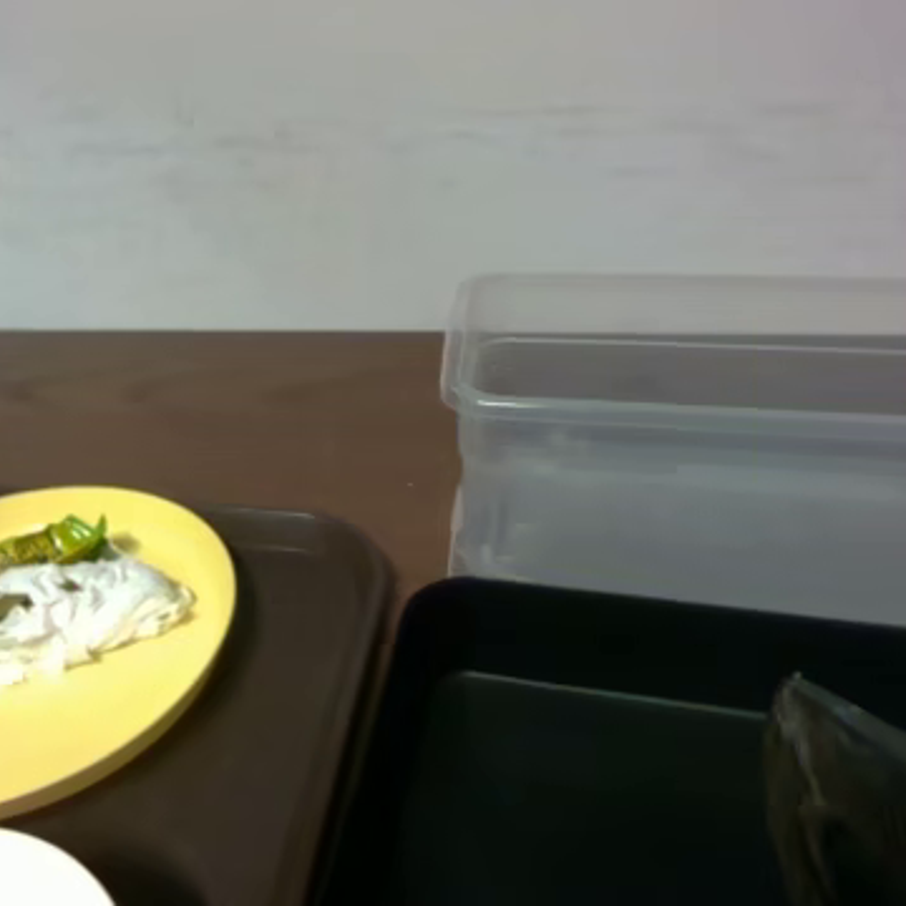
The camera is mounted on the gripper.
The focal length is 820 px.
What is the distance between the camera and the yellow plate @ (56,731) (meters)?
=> roughly 0.300 m
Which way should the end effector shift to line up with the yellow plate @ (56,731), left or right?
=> left
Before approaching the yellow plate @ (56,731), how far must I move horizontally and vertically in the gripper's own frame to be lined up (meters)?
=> 0.108 m to the left and 0.148 m down
